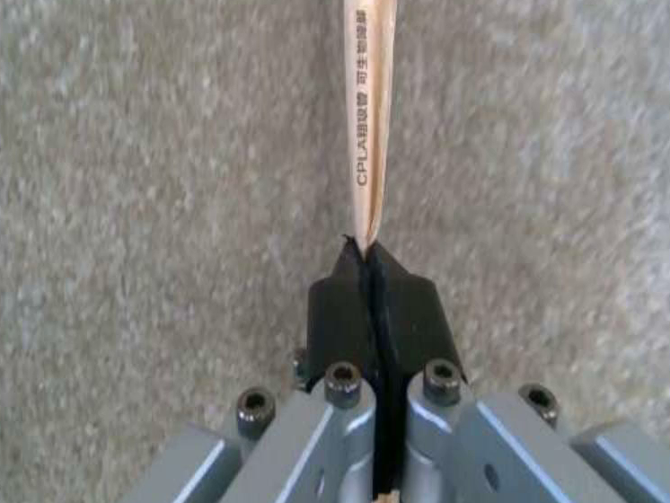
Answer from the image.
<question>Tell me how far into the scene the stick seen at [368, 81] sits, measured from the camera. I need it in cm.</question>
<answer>12.6 cm</answer>
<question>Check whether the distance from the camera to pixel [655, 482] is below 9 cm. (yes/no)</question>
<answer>Yes</answer>
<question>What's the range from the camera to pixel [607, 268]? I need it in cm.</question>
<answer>14.8 cm</answer>
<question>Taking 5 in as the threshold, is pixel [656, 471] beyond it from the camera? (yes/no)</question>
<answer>No</answer>
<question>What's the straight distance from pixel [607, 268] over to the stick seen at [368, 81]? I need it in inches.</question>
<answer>3.7 in</answer>
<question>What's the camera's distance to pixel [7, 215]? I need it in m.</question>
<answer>0.132 m</answer>
